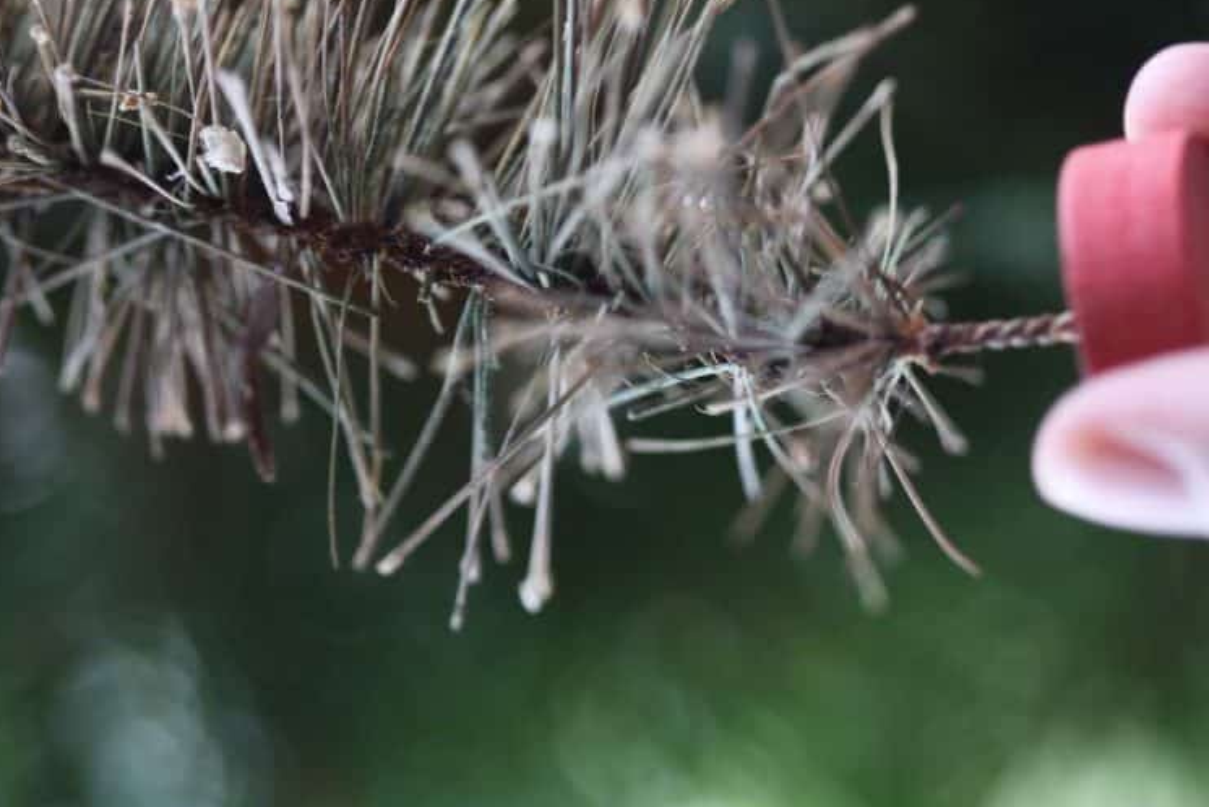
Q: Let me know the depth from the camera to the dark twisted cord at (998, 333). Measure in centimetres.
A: 20.1 centimetres
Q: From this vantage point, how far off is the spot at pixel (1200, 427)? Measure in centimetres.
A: 18.0 centimetres
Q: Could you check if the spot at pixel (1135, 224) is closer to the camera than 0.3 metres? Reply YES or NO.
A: YES
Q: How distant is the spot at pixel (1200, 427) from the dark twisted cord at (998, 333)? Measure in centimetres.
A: 2.5 centimetres
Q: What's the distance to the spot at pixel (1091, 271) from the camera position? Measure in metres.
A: 0.191 metres
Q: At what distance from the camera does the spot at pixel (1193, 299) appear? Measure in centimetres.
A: 18.9 centimetres
